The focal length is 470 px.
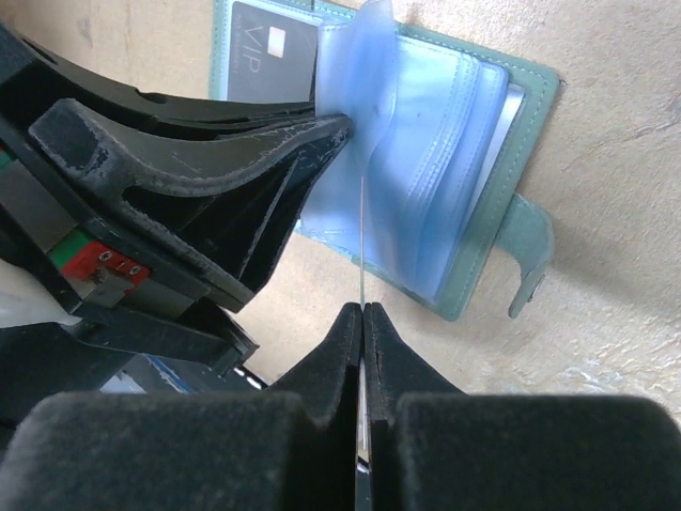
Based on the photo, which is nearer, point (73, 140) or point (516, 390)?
point (73, 140)

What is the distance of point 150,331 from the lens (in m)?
0.114

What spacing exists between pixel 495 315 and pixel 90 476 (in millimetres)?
174

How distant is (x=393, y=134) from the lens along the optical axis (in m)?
0.177

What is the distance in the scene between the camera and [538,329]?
17.6 centimetres

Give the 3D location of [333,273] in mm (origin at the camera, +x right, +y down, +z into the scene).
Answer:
(-3, 9, 237)

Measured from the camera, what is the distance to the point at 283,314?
10.80 inches

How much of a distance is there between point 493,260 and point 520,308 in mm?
22

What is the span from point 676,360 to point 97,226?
17.3cm

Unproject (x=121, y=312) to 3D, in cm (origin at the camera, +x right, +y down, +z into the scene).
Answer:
(-4.6, 1.2, 10.0)

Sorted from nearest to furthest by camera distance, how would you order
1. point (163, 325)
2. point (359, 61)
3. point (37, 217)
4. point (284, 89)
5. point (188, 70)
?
point (37, 217) → point (163, 325) → point (359, 61) → point (284, 89) → point (188, 70)

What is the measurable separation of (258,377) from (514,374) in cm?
18.4

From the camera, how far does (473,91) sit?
15.7 cm

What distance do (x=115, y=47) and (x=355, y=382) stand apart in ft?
0.955

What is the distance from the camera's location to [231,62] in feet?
0.752

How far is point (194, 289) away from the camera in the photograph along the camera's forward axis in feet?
0.395

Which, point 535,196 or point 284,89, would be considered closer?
point 535,196

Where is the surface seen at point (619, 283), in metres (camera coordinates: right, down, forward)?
(0.095, 0.010, 0.152)

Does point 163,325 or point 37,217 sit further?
point 163,325

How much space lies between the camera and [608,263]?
0.498ft

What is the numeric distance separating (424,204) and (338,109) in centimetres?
4.9

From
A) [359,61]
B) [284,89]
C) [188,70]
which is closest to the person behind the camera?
[359,61]

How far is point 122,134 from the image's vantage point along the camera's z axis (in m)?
0.095
